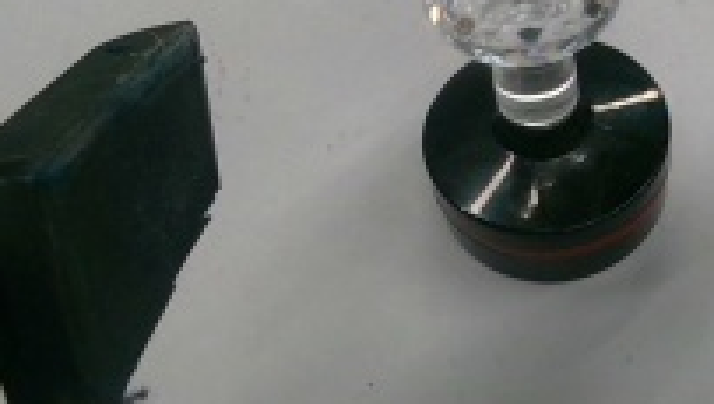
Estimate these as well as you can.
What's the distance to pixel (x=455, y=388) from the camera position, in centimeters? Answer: 15.8cm or so.
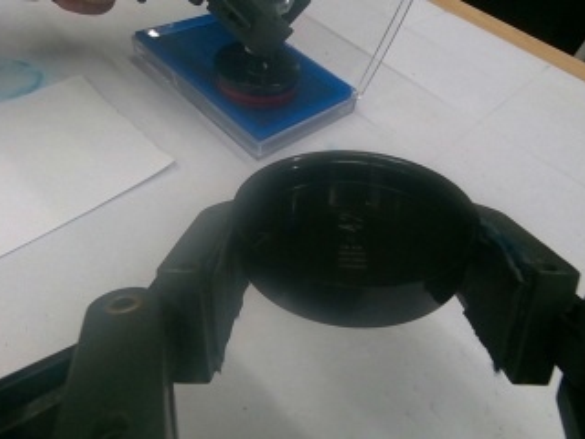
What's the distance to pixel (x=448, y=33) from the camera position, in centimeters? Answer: 37.4cm or so.
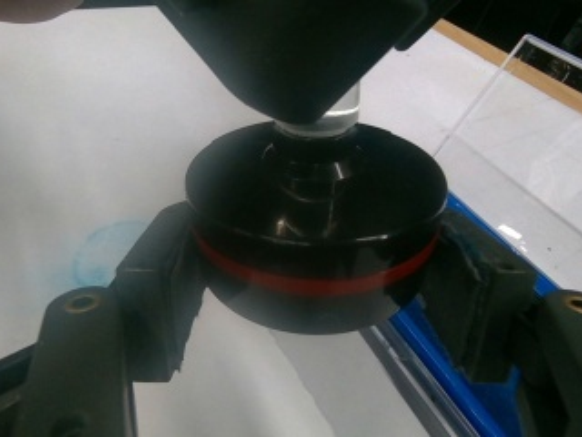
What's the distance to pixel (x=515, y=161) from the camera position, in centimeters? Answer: 28.7cm or so.
